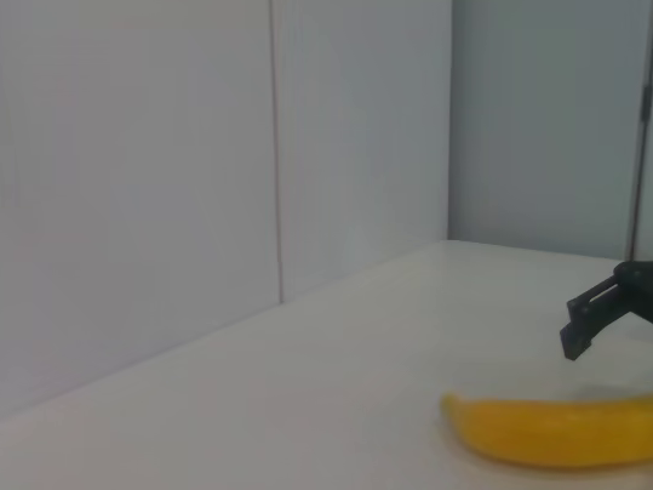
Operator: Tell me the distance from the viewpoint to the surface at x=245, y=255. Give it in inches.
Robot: It's about 27.9 inches away.
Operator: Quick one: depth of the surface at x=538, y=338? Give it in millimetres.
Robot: It's 653 millimetres away.
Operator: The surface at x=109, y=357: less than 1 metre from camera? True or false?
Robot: true
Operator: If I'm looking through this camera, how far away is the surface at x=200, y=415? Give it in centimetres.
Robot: 51.9 centimetres from the camera.
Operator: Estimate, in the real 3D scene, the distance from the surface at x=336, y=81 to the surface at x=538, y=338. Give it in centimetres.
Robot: Estimated: 34.4 centimetres.
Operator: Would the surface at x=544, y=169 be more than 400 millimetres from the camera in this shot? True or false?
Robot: true
